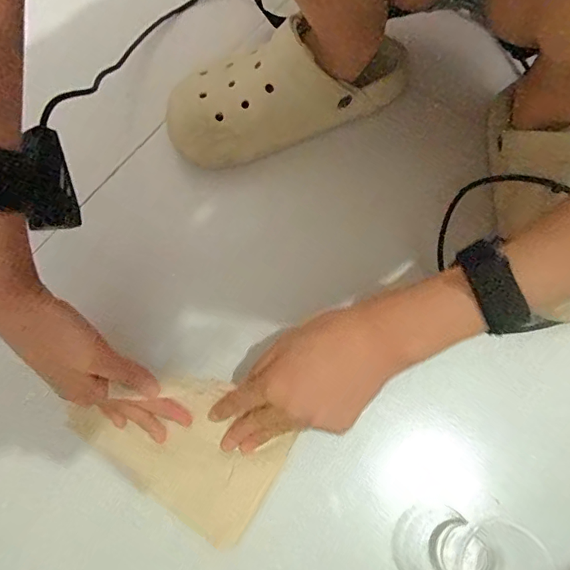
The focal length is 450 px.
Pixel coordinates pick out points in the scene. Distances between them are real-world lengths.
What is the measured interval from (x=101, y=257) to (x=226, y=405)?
19.5 centimetres

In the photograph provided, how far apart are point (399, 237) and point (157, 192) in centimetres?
24.7

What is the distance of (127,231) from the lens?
1.440 feet

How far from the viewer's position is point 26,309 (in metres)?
0.28

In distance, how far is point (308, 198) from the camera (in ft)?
1.51

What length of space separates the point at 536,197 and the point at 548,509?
0.27 m

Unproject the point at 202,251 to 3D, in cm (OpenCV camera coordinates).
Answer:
(-8.0, -3.3, 43.8)

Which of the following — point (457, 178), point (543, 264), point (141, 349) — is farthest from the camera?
point (457, 178)

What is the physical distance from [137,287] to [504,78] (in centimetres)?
40.4

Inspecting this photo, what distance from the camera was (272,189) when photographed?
0.46 m

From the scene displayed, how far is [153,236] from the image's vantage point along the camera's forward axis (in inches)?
17.32

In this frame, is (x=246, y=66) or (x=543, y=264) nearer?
(x=543, y=264)

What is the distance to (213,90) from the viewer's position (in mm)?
423

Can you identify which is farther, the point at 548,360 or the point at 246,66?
the point at 548,360

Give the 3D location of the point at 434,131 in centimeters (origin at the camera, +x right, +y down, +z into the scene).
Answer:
(15.2, -15.5, 45.4)

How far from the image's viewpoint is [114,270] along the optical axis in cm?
42.2

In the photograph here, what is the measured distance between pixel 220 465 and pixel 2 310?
0.20m

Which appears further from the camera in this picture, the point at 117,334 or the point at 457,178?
the point at 457,178

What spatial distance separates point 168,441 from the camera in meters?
0.36

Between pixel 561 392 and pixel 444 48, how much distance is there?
367 mm

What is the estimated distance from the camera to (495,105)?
43.7 cm

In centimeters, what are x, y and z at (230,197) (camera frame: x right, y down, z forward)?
(-5.5, -8.8, 45.3)

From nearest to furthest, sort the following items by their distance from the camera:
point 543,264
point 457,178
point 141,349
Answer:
point 543,264
point 141,349
point 457,178
